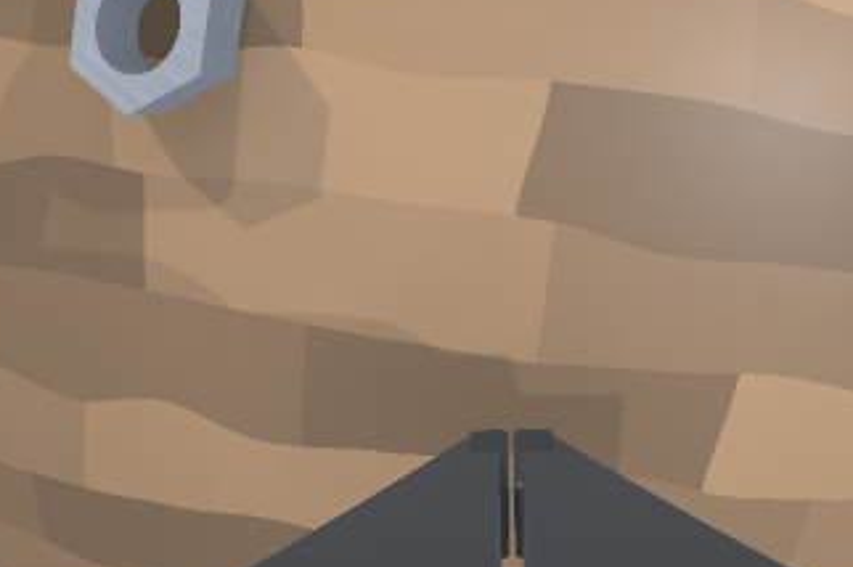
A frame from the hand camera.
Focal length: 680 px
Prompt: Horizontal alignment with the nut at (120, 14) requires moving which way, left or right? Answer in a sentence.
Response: The lateral correction needed for the nut at (120, 14) is to the left.

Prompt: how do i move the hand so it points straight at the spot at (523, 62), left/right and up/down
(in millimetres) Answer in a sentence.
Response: Before approaching the spot at (523, 62), the arm must first move 2 mm to the right and 66 mm up.

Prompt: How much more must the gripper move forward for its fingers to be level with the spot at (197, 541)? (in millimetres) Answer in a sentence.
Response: In the pointing direction, the distance still to close between the jaws and the spot at (197, 541) is 13 mm.

